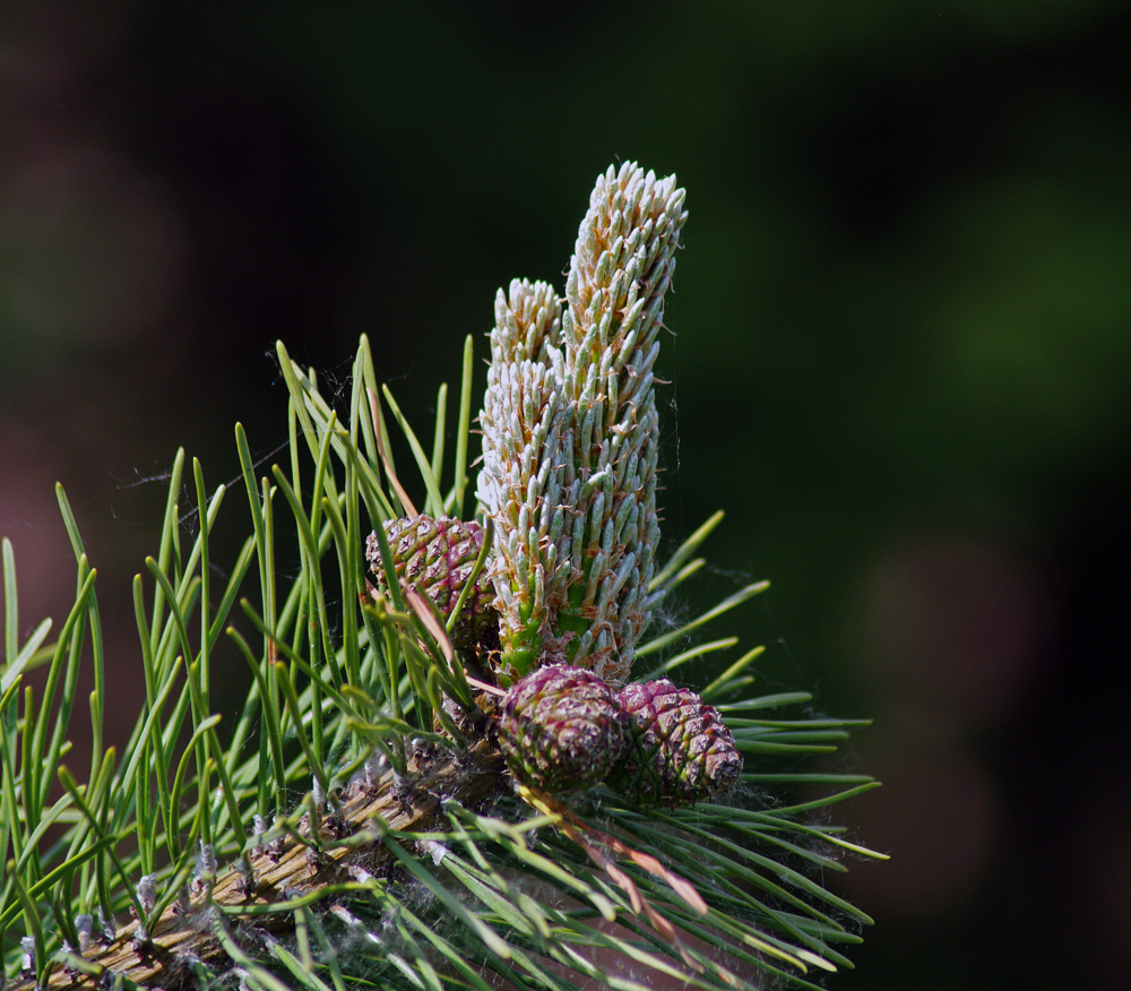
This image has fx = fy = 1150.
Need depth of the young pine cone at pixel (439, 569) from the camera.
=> It's about 16.1 centimetres away.
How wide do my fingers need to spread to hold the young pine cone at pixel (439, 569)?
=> Probably around 1.7 centimetres.
